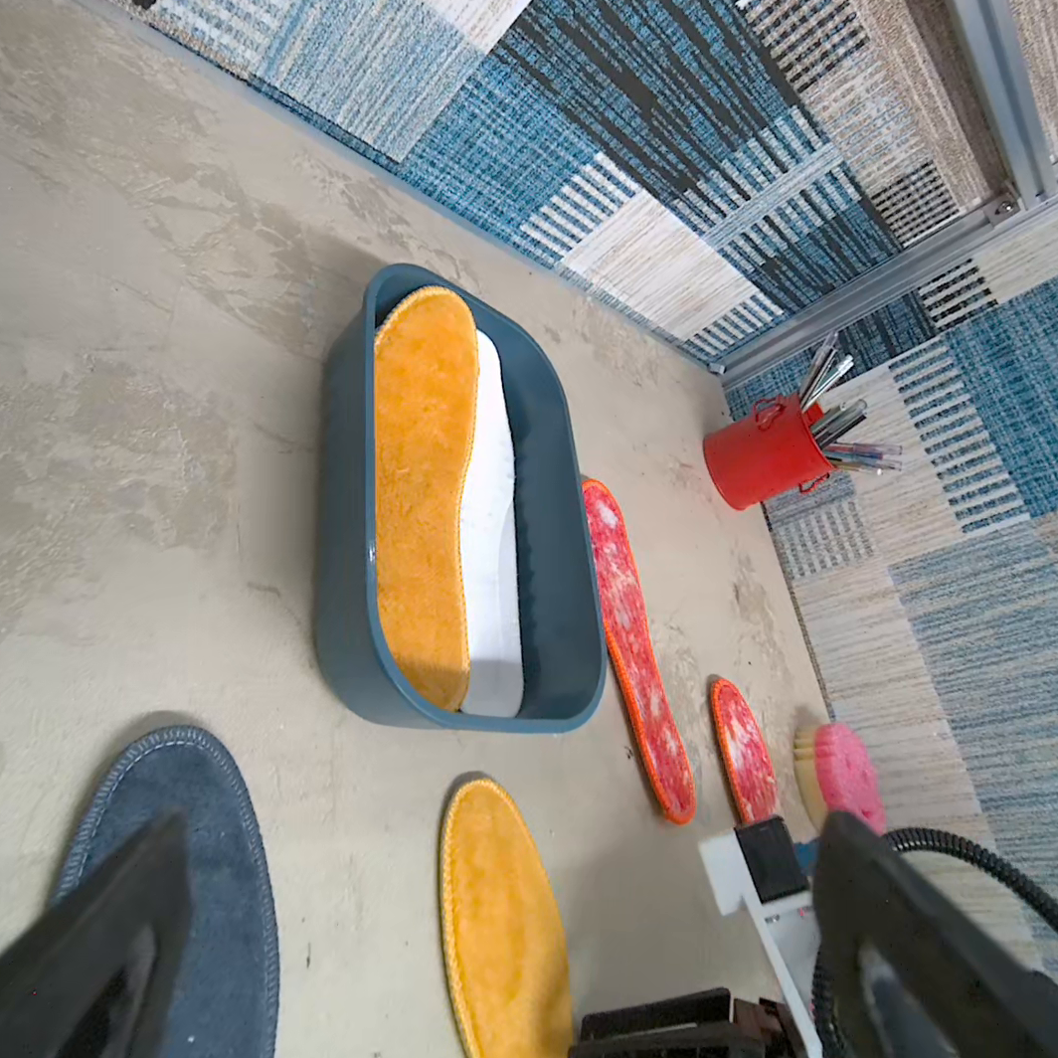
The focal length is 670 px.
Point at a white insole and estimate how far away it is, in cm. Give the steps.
Pixel: (488, 538)
Opposite edges: (490, 339), (492, 715)
Size in the image = sqrt((492 - 490)^2 + (715 - 339)^2) = 376 px
Physical size ≈ 21.9 cm
Depth = focal length * physical size / size in the image = 670 * 21.9 / 376 = 39.0 cm
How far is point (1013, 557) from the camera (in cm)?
68.5
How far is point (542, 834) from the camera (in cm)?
38.3
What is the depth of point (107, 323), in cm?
31.4
